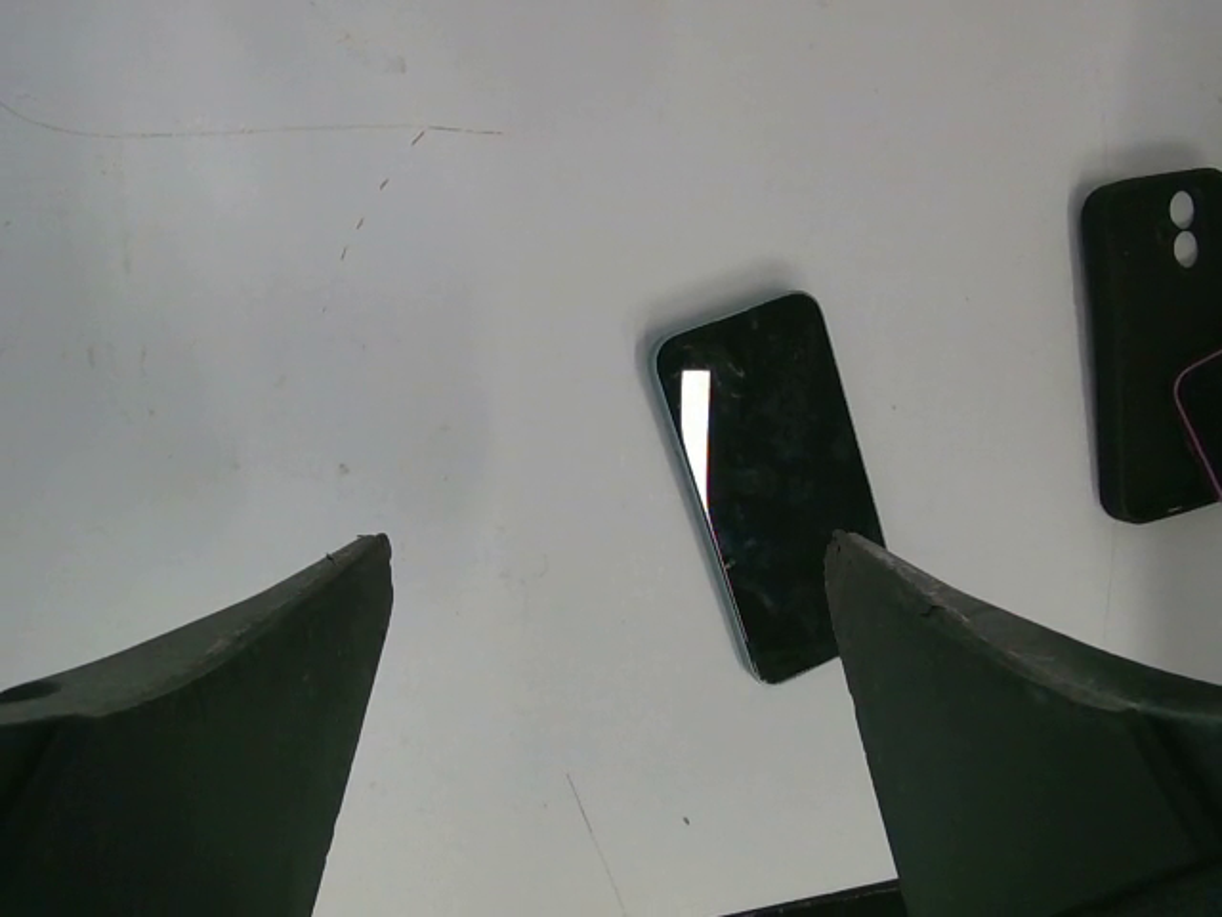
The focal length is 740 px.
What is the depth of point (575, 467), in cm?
27.4
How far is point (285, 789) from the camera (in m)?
0.100
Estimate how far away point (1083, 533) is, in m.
0.335
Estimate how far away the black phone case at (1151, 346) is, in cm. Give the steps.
Physical span ≈ 15.3 cm
Edge pixels: (1151, 176), (1151, 520)
Span in the image = 520 − 176 = 344 px
Distance = focal length × physical span ÷ span in the image = 740 × 15.3 ÷ 344 = 32.9 cm
